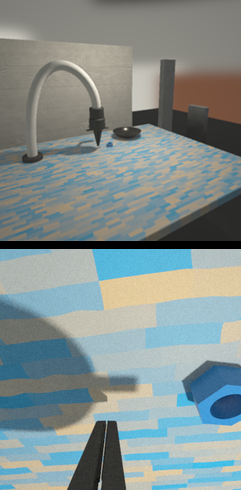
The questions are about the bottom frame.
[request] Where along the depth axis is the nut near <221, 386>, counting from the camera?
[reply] ~3.6 inches
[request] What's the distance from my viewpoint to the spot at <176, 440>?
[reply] ~5.9 inches
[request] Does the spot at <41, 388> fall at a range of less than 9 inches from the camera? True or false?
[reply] true
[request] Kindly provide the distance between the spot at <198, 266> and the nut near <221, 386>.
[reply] ~2.3 inches
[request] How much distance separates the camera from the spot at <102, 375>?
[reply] ~4.3 inches
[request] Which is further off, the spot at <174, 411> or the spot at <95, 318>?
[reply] the spot at <174, 411>
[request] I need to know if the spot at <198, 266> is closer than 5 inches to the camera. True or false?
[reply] true
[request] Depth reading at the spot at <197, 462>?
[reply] ~6.8 inches
